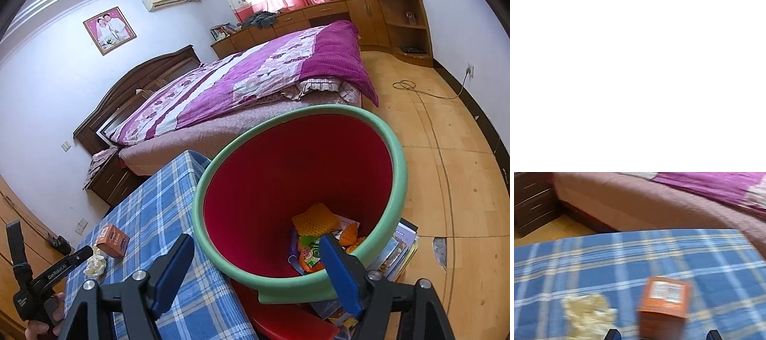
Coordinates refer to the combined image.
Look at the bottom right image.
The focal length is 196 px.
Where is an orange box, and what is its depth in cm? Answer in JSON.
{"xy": [664, 307], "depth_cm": 16.6}
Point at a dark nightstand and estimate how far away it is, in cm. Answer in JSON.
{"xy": [530, 197], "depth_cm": 114.0}
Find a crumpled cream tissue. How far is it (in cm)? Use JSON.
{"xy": [586, 321], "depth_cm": 16.5}
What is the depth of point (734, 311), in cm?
23.1
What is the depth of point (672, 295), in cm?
17.7
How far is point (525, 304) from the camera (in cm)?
21.0
